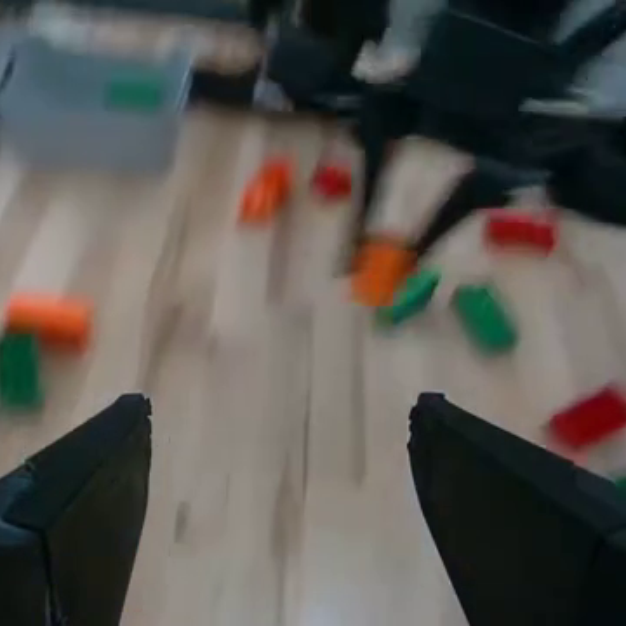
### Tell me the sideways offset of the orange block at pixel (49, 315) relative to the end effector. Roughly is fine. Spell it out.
left: fifteen centimetres

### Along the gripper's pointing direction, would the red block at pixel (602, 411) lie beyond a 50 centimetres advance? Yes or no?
no

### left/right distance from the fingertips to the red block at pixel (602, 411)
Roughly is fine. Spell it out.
right: twenty-seven centimetres

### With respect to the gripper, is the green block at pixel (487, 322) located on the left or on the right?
right

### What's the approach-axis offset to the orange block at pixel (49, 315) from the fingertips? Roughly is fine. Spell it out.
thirty-two centimetres

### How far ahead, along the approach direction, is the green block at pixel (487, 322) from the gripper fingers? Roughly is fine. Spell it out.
thirty-six centimetres

